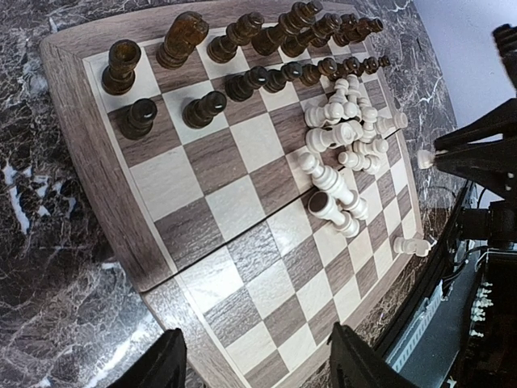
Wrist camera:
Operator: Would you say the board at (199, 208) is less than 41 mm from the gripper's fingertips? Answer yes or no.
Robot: No
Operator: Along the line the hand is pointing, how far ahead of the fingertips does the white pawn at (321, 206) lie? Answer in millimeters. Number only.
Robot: 94
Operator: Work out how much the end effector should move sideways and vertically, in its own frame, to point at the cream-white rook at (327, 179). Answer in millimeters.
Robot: 46 right and 25 up
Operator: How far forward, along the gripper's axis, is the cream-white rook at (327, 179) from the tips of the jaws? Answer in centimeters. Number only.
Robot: 10.1
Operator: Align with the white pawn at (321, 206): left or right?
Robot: right
